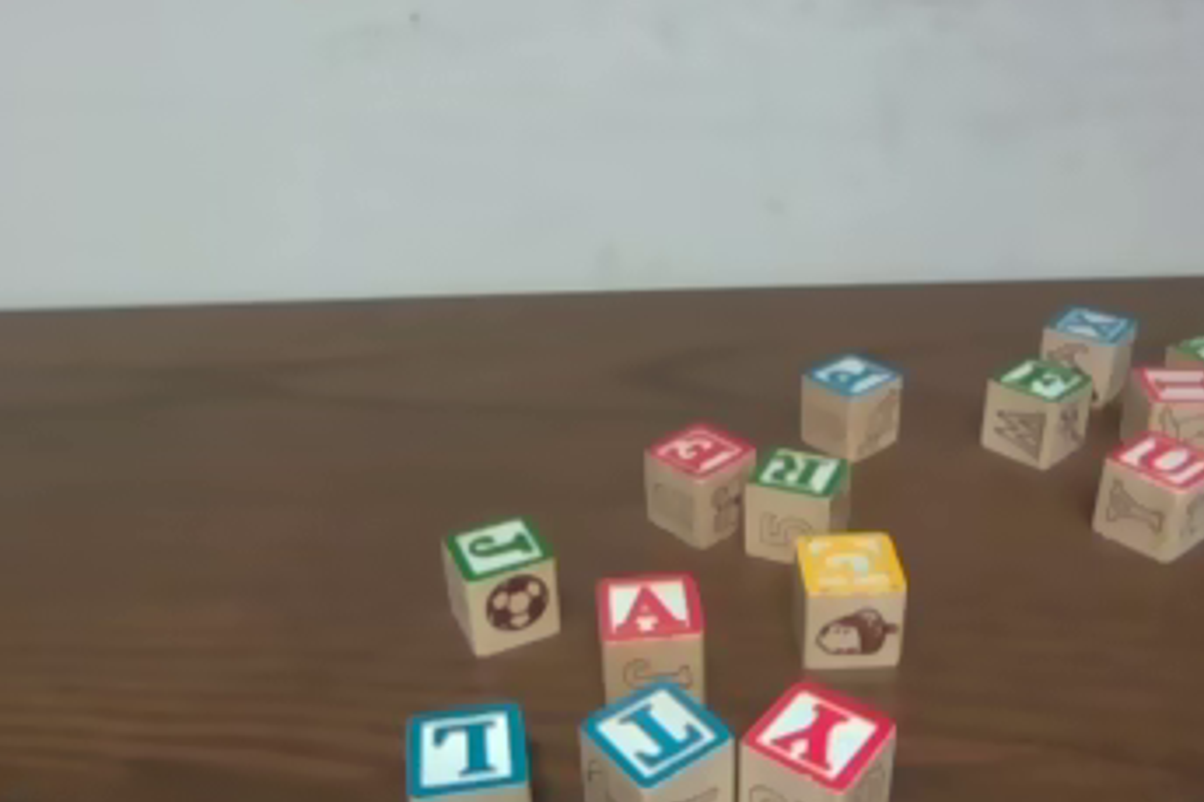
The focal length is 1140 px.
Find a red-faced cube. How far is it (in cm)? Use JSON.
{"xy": [645, 607], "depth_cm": 33.7}
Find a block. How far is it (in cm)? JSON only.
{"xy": [817, 754], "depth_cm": 28.3}
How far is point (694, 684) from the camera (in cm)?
33.4
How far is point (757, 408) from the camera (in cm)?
50.0
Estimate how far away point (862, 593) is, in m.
0.337
